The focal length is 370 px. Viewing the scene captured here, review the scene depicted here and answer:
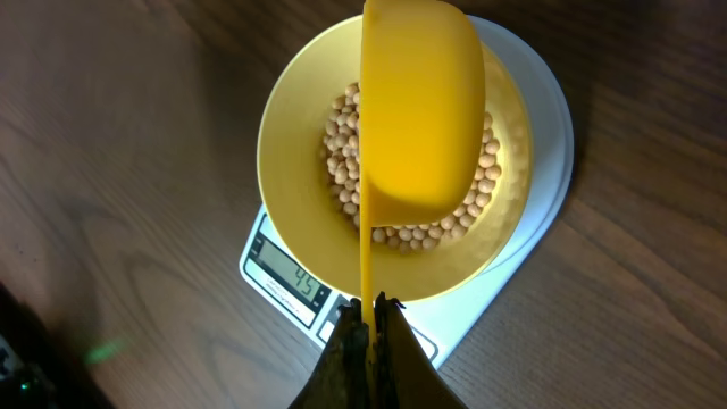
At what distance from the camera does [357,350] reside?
7.0cm

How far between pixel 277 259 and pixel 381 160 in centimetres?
18.7

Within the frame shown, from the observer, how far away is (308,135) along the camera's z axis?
0.620ft

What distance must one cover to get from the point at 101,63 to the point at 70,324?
278 mm

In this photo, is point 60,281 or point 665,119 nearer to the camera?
point 665,119

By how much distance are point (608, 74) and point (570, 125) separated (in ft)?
0.134

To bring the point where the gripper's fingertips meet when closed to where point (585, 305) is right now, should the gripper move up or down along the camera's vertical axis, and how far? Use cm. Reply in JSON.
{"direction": "down", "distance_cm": 2.1}

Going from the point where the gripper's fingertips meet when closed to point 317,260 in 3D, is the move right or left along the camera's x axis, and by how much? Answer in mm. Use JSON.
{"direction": "left", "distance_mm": 20}

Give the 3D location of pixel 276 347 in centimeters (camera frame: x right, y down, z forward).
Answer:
(-6.5, 11.2, 28.6)

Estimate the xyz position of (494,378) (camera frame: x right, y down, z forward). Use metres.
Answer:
(0.081, 0.106, 0.221)

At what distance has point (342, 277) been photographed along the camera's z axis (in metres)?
0.167

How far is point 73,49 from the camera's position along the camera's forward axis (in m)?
0.353

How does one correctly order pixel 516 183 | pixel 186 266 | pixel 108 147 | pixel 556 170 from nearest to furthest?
pixel 516 183, pixel 556 170, pixel 186 266, pixel 108 147

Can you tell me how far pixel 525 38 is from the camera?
0.652ft

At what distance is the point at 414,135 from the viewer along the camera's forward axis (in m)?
0.089

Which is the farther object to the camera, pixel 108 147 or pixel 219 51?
pixel 108 147

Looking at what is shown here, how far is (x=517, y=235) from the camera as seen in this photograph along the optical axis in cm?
17.3

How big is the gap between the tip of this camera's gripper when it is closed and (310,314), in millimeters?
165

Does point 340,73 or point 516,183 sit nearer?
point 516,183

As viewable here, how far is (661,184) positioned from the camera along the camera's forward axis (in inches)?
7.10

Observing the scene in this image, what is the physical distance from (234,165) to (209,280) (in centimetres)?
10.0

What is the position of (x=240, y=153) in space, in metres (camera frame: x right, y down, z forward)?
(-0.092, -0.037, 0.283)

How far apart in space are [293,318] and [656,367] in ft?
0.692

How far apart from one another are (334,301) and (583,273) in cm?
14.6

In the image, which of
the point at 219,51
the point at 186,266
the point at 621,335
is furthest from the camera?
the point at 186,266

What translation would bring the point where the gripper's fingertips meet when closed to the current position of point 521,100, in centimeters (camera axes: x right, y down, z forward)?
(5.5, -6.9, 3.0)

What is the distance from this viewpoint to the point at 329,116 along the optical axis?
0.191 metres
